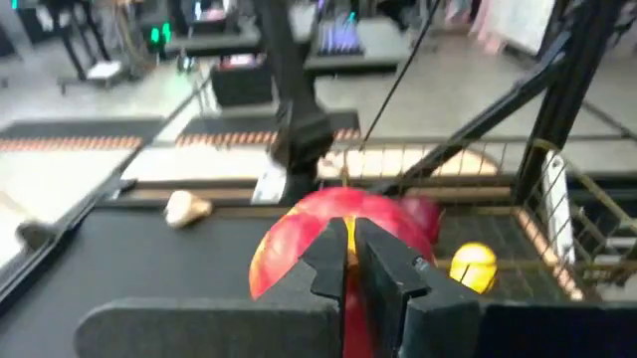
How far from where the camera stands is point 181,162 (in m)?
0.663

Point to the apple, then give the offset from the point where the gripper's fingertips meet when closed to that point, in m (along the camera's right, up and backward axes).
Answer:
(298, 239), offset (-0.018, -0.001, -0.004)

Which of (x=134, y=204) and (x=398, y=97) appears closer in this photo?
(x=134, y=204)

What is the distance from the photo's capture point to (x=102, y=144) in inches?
102.76

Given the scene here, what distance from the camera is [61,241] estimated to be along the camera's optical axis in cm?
49.1

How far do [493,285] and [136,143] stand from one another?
110.68 inches

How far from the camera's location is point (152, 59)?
4078mm

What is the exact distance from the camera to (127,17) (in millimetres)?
3709

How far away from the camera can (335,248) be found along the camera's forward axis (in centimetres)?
8.1

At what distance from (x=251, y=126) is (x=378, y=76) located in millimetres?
1864

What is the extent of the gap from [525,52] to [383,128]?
106.78 inches

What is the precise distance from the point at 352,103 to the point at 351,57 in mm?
1873

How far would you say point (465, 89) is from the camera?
3.094m

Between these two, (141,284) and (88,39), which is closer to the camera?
(141,284)

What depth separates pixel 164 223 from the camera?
52.5 centimetres

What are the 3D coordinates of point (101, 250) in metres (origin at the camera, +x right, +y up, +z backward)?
(-0.334, -0.103, -0.484)

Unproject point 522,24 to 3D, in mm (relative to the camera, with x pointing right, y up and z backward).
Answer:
(2276, 1793, -3614)

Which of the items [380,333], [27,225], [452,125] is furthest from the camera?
[452,125]
